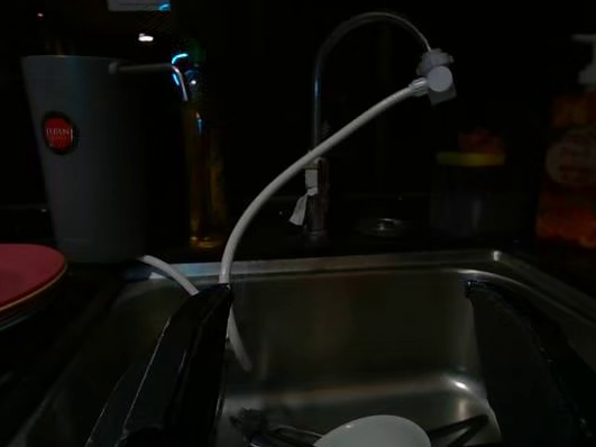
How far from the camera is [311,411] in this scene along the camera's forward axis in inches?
25.00

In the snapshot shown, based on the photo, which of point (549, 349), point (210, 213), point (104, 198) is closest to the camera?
point (549, 349)

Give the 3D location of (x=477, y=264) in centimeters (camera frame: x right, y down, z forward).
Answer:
(25.8, 5.9, 64.1)

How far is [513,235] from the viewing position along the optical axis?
688mm

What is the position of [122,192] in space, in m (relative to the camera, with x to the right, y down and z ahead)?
(-0.214, -0.038, 0.563)

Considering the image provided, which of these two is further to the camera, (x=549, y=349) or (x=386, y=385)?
(x=386, y=385)

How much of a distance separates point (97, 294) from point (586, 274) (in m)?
0.567

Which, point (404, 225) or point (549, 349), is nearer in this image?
point (549, 349)

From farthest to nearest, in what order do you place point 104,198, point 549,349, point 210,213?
point 210,213, point 104,198, point 549,349

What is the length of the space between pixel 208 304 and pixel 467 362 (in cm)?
63.4

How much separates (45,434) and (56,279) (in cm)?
14.0

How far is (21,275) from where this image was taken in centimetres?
44.7

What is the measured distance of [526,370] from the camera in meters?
0.081

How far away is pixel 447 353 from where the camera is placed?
0.653m

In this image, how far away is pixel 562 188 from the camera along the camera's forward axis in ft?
2.007

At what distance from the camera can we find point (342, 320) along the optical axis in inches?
24.84

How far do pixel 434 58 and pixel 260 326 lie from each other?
0.406 meters

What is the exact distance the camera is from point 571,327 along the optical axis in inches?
19.06

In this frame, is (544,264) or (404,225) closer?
(544,264)

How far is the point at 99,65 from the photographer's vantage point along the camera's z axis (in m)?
0.514

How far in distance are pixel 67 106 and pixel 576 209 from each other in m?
0.652

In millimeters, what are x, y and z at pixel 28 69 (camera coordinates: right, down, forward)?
(-302, -173, 521)

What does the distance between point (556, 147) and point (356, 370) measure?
1.372ft
